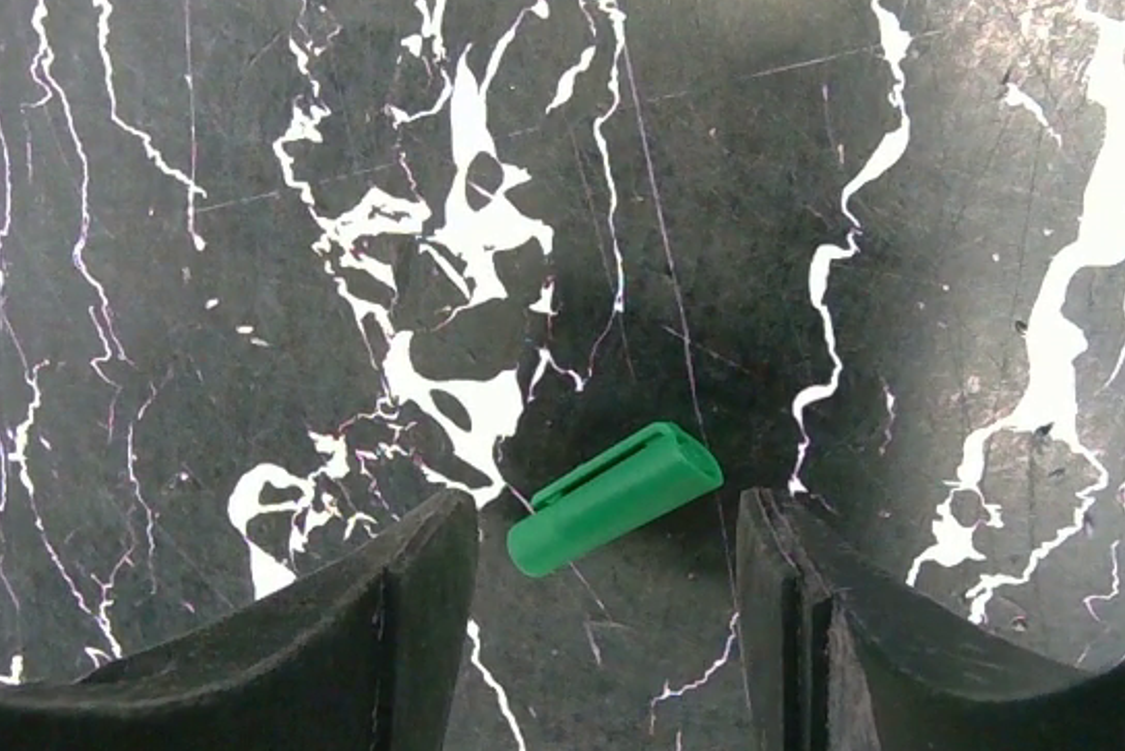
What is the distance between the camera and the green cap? Looks like 154 millimetres.
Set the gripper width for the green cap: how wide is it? roughly 14 millimetres
